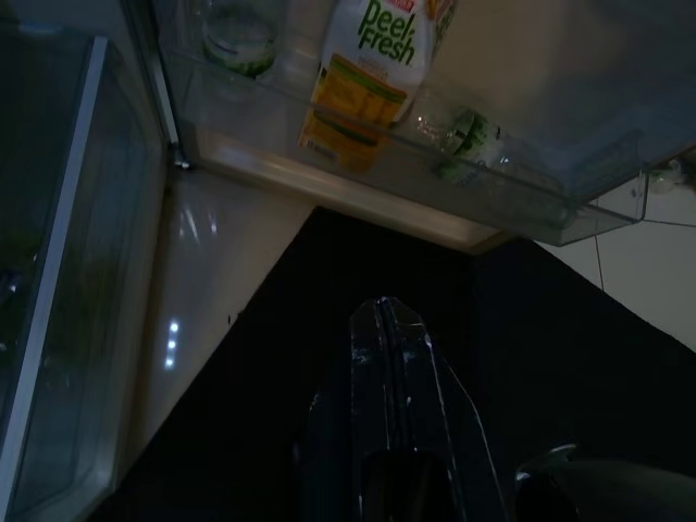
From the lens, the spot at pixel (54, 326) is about 14.6 in away.
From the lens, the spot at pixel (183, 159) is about 27.5 in away.
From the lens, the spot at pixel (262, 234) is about 28.6 in away.
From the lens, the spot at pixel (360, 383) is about 3.0 in away.
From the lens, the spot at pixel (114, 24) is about 17.0 in away.
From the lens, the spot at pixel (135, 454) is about 22.9 in away.
